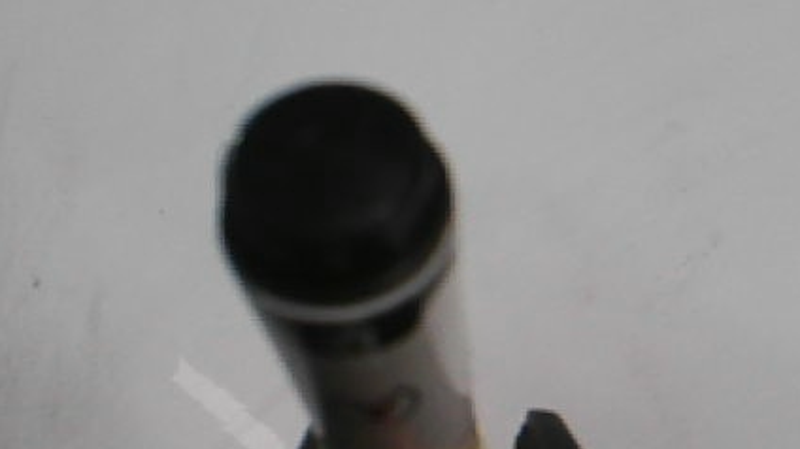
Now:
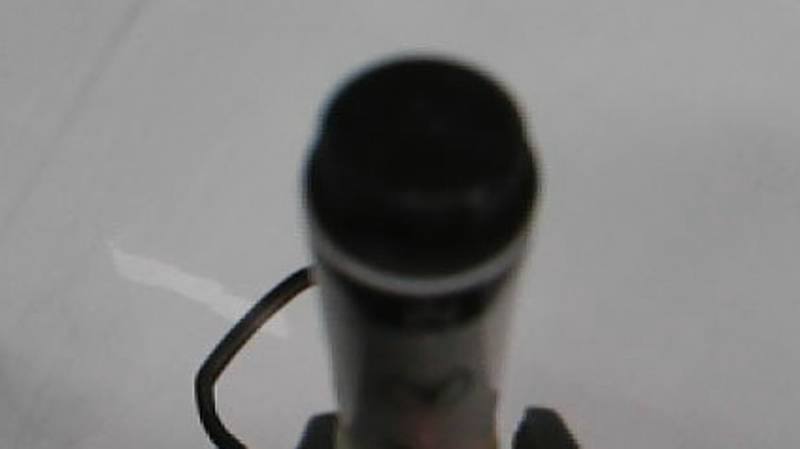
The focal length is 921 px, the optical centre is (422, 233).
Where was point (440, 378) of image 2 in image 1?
on the gripper
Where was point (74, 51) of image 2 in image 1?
hidden
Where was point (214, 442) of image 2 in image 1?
out of view
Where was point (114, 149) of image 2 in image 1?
out of view
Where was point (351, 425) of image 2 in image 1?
on the gripper
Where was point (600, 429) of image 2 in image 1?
out of view
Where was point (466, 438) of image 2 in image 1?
on the gripper
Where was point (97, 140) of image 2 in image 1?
out of view
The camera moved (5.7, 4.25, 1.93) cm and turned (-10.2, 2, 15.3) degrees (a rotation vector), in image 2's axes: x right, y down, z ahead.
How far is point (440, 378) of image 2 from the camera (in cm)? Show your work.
Same point in image 1: it moves with the camera, so can't triangulate
Depth ≈ 6.7 cm
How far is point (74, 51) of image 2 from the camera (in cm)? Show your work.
Same point in image 1: hidden, so can't triangulate
Depth ≈ 23.3 cm
